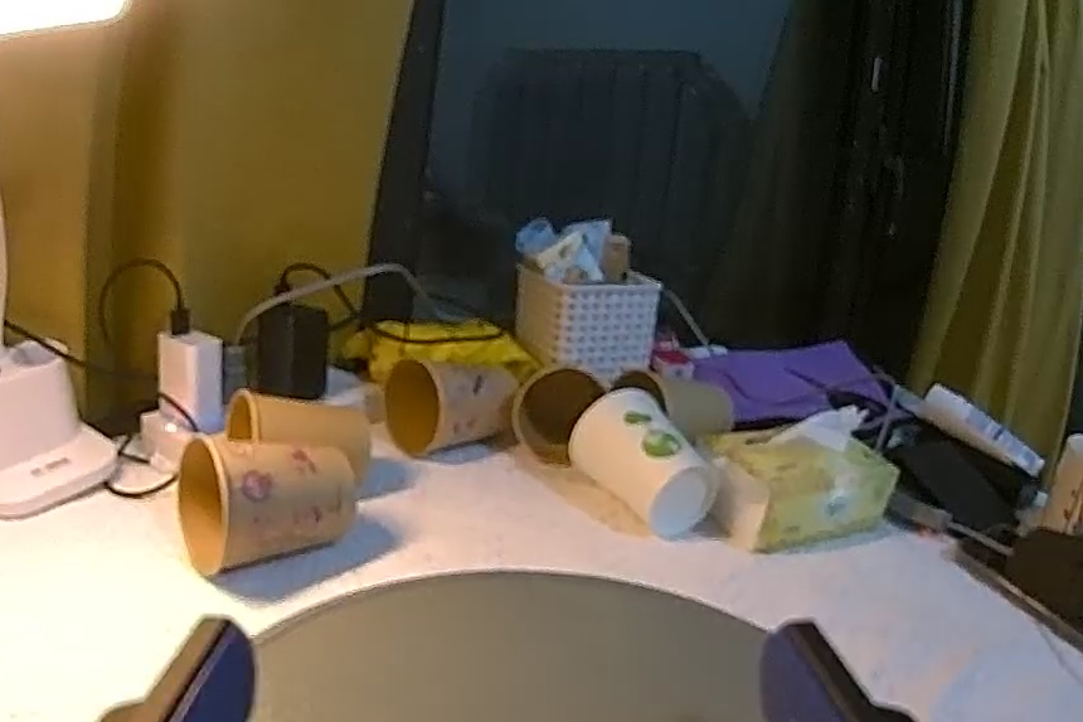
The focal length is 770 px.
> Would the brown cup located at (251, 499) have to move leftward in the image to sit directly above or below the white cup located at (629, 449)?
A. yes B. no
B. no
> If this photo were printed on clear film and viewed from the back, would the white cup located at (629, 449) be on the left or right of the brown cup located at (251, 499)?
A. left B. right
A. left
